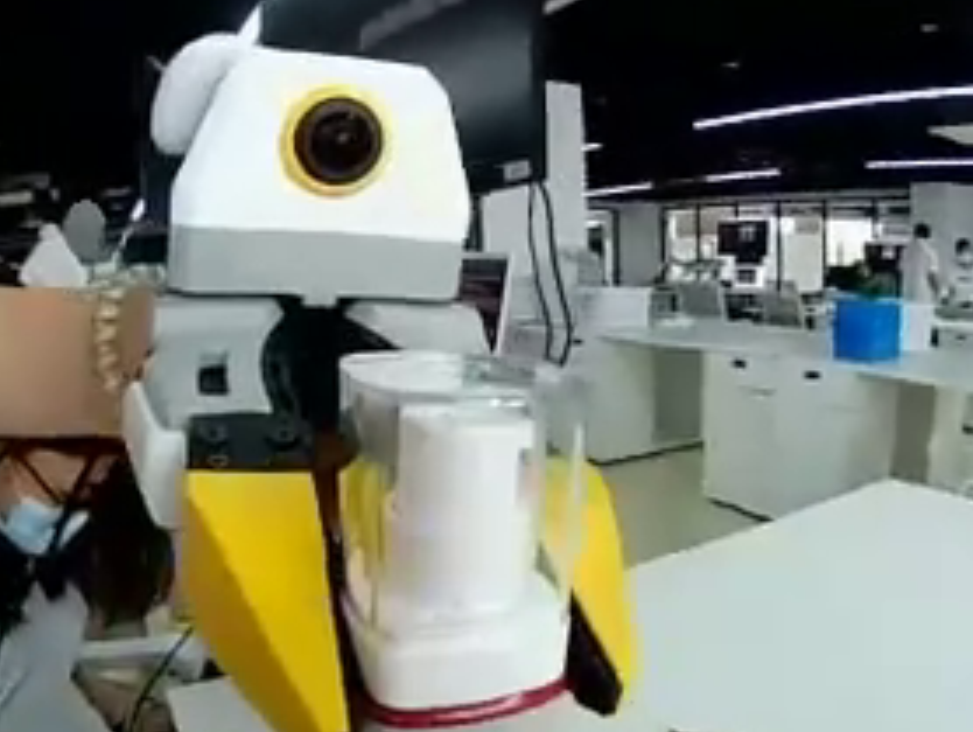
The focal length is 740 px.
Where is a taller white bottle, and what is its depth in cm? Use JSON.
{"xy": [456, 502], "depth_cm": 8.4}
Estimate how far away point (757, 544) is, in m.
0.91
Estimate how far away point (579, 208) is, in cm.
493.2
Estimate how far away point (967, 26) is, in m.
2.95
